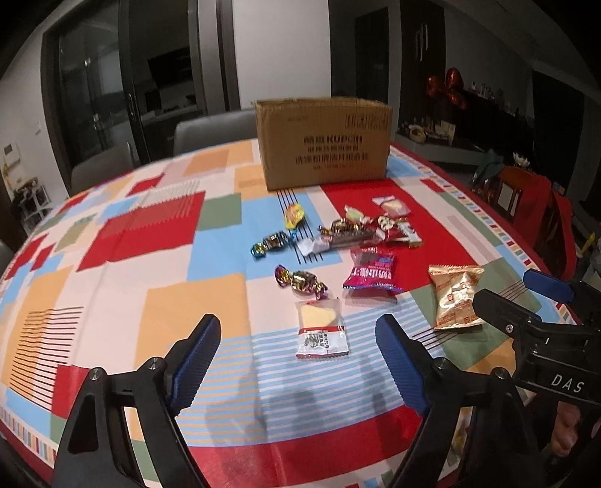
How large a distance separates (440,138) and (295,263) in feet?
8.650

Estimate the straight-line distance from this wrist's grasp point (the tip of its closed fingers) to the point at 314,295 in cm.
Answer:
10.2

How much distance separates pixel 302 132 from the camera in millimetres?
329

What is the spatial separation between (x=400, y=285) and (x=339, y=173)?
0.245 metres

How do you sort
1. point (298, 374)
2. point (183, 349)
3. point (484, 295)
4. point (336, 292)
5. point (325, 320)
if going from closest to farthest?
point (183, 349) → point (484, 295) → point (298, 374) → point (325, 320) → point (336, 292)

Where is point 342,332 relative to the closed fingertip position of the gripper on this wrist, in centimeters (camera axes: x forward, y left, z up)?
(5.9, -3.9, -3.2)

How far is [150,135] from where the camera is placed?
8.404 feet

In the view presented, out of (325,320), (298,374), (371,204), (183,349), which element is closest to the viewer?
(183,349)

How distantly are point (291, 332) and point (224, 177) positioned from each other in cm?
38.7

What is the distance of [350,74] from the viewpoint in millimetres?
2682

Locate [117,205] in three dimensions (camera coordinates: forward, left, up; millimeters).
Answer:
(431, 444, 122)

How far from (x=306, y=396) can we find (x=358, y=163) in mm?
372

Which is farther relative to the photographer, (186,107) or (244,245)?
(186,107)

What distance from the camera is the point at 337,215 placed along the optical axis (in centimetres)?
33.3

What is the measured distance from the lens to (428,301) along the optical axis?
21.4cm

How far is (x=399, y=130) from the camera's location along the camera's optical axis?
2.148m

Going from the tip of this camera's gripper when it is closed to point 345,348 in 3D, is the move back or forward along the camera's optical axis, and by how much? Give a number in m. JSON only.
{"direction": "forward", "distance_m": 0.048}

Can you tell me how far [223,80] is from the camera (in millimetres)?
1088

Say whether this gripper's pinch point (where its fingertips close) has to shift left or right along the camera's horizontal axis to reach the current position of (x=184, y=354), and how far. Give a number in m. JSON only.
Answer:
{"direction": "left", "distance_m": 0.044}

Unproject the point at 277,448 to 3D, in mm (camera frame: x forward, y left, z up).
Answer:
(124, 15, -140)

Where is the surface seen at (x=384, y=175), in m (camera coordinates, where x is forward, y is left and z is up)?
(0.412, -0.170, 0.157)

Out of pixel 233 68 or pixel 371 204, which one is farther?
pixel 233 68

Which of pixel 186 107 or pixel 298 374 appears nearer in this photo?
pixel 298 374

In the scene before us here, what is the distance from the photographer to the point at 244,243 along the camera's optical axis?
294 millimetres

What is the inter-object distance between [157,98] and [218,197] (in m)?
3.817

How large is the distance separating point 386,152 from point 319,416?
0.417 metres

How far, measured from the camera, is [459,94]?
1.640 m
